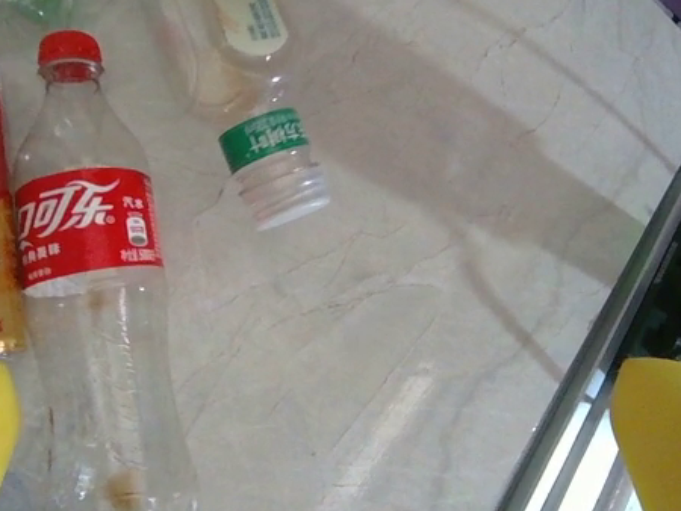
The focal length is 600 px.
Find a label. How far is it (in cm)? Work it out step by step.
Position in the image: (87, 219)
Edges: (19, 234), (154, 211)
Size in pixels = √((154 - 19)² + (234 - 211)²) = 137 px
True size ≈ 5.8 cm
Depth = focal length · true size / size in pixels = 600 · 5.8 / 137 = 25.4 cm
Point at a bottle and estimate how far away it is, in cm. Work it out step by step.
Position in the image: (121, 472)
Edges: (25, 294), (163, 274)
Size in pixels = √((163 - 25)² + (294 - 274)²) = 139 px
True size ≈ 5.8 cm
Depth = focal length · true size / size in pixels = 600 · 5.8 / 139 = 25.0 cm
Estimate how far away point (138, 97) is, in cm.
34.4
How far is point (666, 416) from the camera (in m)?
0.080
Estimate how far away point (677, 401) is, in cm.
7.8
